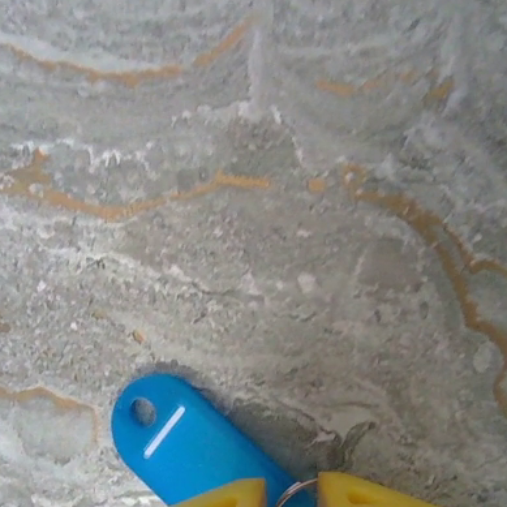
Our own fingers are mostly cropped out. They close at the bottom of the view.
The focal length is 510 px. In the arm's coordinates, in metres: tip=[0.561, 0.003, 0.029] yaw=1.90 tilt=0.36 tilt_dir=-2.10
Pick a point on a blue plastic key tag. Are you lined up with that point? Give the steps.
Blue plastic key tag: pixel (196, 455)
Where the gripper would land: (297, 489)
Offset right in the image ≈ -0.020 m
Offset up in the image ≈ 0.006 m
Image right, in the arm's axes = (cos(yaw), sin(yaw)) = (cos(1.90), sin(1.90)) = (-0.323, 0.946)
Image up, in the arm's axes = (-sin(yaw), cos(yaw)) = (-0.946, -0.323)
Move = offset right × image right + offset up × image up = -0.020 × (-0.323, 0.946) + 0.006 × (-0.946, -0.323) = (0.001, -0.021) m
Goal = tip + move = (0.561, 0.003) + (0.001, -0.021) = (0.562, -0.018) m
Length of the move = √(0.001² + (-0.021)²) = 0.021 m
Lined up (within 0.02 m)? 0.021 ≥ 0.02, so no
